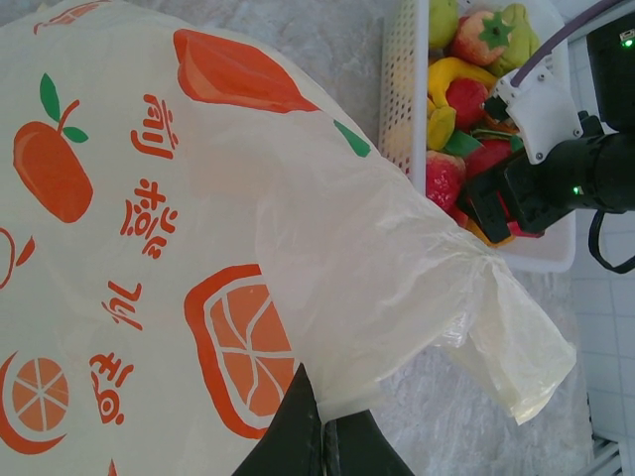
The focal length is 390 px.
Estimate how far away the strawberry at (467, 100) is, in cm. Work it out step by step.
True size ≈ 5.6 cm
Opposite edges: (467, 78), (467, 131)
Size in the image = 131 - 78 = 53 px
Depth = focal length · true size / size in the image = 390 · 5.6 / 53 = 41.2 cm
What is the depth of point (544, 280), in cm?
60.8
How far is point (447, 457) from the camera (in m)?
0.459
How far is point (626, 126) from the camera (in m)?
0.246
